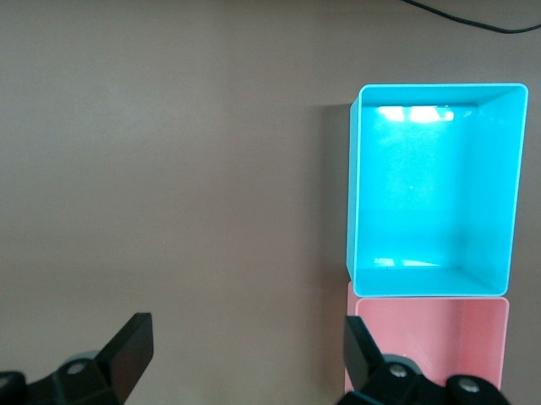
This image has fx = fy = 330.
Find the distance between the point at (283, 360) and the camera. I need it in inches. 25.0 inches.
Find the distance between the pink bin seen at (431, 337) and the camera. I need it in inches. 24.5 inches.
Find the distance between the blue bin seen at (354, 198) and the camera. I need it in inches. 20.3 inches.
